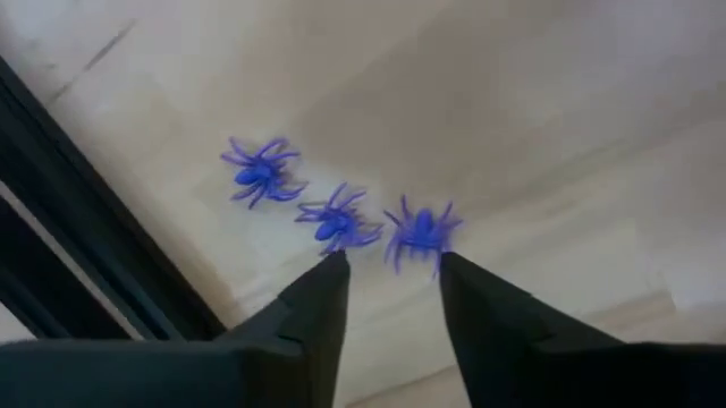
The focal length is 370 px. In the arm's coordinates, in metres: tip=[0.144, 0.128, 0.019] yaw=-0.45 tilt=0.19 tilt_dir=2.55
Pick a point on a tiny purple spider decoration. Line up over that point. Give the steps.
Tiny purple spider decoration: at (263, 175)
Where the gripper would land: (408, 229)
Offset right in the image ≈ -0.056 m
Offset up in the image ≈ 0.020 m
Image right, in the arm's axes = (cos(yaw), sin(yaw)) = (cos(-0.45), sin(-0.45)) = (0.900, -0.435)
Image up, in the arm's axes = (-sin(yaw), cos(yaw)) = (0.435, 0.900)
Move = offset right × image right + offset up × image up = -0.056 × (0.900, -0.435) + 0.020 × (0.435, 0.900) = (-0.042, 0.042) m
Goal = tip + move = (0.144, 0.128) + (-0.042, 0.042) = (0.102, 0.170) m
Distance to move = √((-0.042)² + 0.042²) = 0.059 m
Lined up to begin with (within 0.02 m)? 0.059 ≥ 0.02, so no
